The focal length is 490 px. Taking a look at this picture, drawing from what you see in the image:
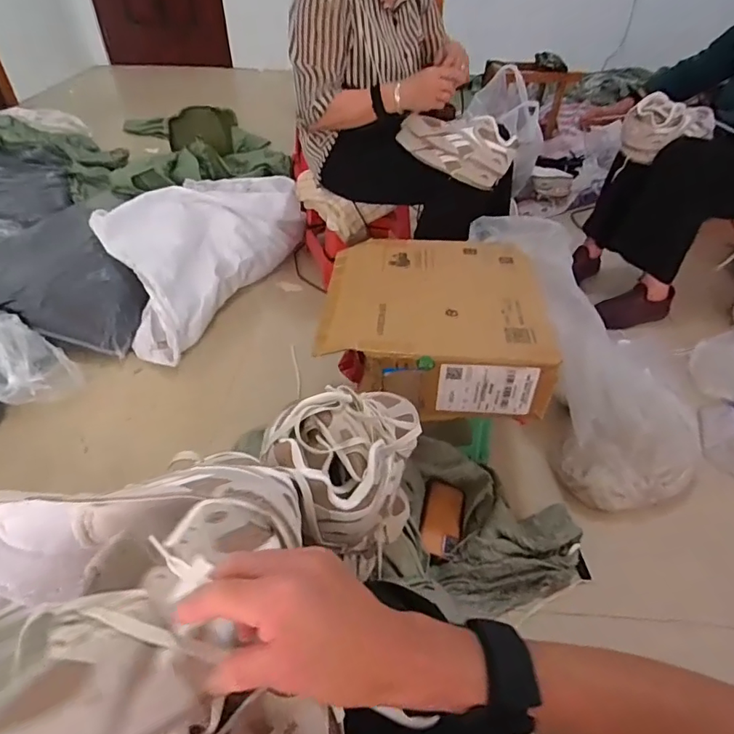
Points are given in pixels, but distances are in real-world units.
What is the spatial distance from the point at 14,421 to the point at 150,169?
0.866 m

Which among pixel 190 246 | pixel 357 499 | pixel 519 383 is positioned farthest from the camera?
pixel 190 246

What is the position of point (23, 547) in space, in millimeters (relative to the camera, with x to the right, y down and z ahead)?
(-262, 138, 375)

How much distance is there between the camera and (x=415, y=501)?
2.965 feet

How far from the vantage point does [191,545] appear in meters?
0.332

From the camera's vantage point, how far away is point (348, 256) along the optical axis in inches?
40.02

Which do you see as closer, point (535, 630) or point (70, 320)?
point (535, 630)

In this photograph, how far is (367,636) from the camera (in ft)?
0.824

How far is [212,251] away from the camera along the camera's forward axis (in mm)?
1406

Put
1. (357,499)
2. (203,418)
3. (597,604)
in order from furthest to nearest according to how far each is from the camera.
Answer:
(203,418), (597,604), (357,499)

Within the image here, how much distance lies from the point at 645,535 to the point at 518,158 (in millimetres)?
1595

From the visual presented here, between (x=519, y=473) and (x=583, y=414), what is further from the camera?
(x=519, y=473)

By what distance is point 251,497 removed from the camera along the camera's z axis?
37.8 cm

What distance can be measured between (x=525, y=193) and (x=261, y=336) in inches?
52.62

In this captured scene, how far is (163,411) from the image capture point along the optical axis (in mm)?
1157

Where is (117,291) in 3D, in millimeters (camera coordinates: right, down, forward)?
(-667, -201, 1312)

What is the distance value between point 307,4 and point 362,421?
97.4cm

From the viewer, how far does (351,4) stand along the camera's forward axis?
3.473ft

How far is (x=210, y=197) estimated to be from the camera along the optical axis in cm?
147.7

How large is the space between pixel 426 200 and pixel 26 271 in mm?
1044

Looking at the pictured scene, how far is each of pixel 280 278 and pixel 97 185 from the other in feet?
2.619

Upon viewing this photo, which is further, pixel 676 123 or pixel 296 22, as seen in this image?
pixel 676 123

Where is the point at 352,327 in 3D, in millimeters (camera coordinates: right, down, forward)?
(-24, -66, 816)
